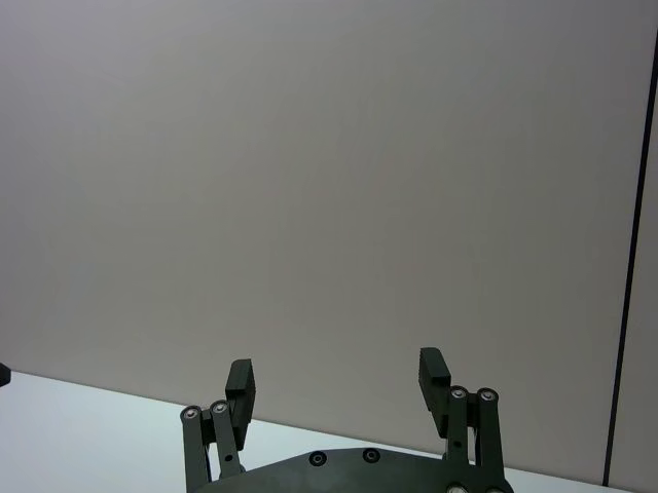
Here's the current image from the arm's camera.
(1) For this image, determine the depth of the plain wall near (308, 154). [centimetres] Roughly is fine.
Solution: Approx. 41 cm.
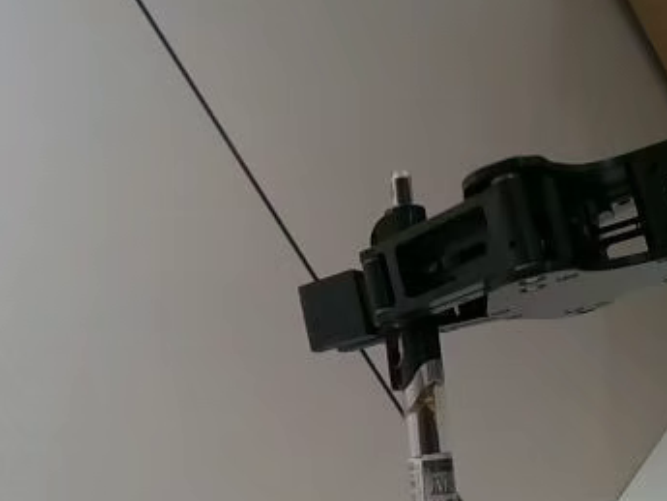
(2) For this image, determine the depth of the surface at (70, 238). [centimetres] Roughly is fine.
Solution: Approx. 50 cm.
